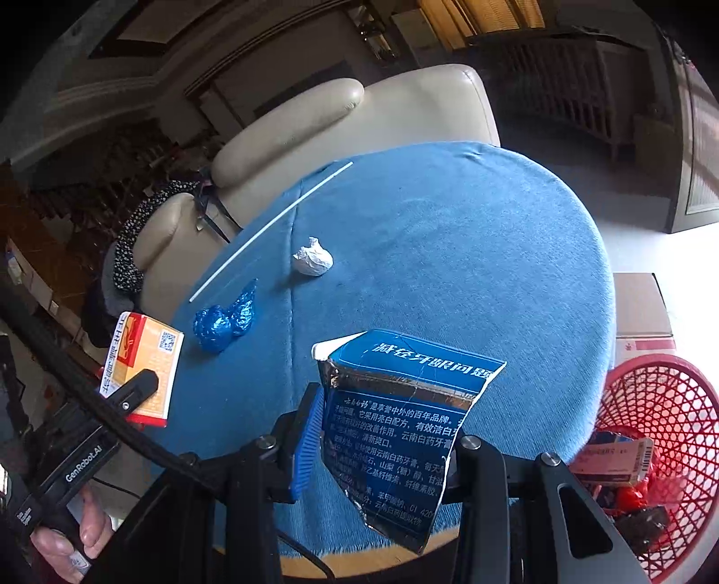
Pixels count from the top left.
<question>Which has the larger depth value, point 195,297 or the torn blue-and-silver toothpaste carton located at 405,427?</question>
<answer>point 195,297</answer>
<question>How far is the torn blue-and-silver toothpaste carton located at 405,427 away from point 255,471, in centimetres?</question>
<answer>4.7</answer>
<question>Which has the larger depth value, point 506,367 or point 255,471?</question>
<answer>point 506,367</answer>
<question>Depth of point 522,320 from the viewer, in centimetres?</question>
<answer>20.8</answer>
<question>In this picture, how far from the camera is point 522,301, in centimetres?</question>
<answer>21.9</answer>
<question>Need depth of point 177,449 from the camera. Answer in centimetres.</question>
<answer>30.4</answer>
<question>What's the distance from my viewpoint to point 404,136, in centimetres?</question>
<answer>66.3</answer>
